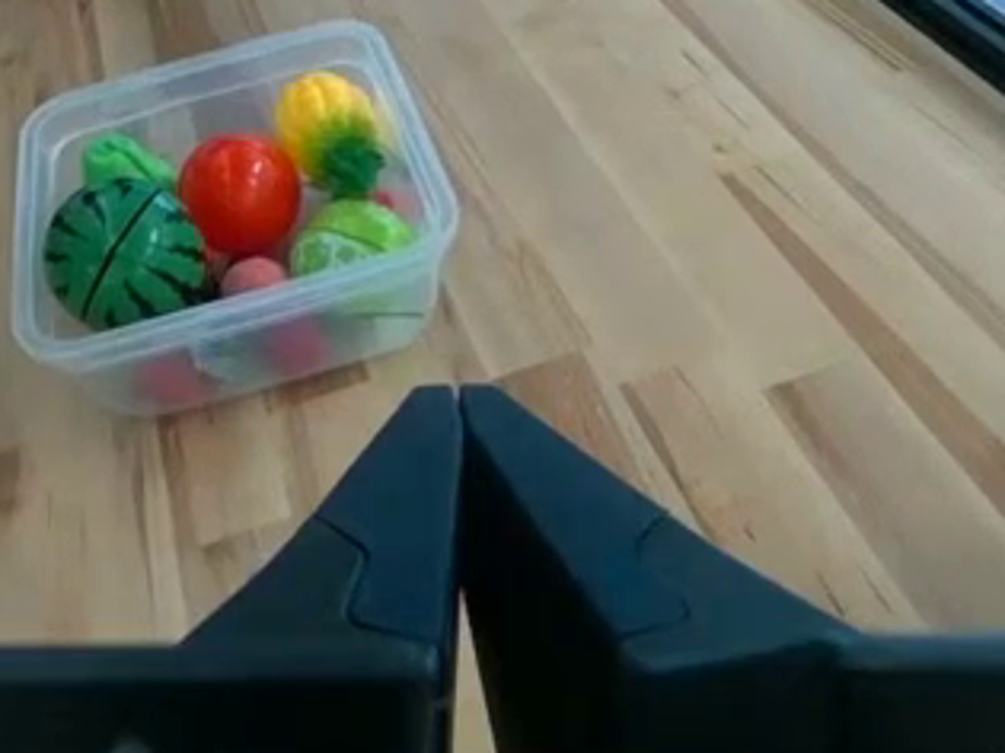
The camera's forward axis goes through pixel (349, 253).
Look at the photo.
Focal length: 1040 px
Output the position of the green striped melon ball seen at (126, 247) relative to the camera: x, y, z in cm, axes x right, y down, z forward.
(-8.7, -0.1, 38.3)
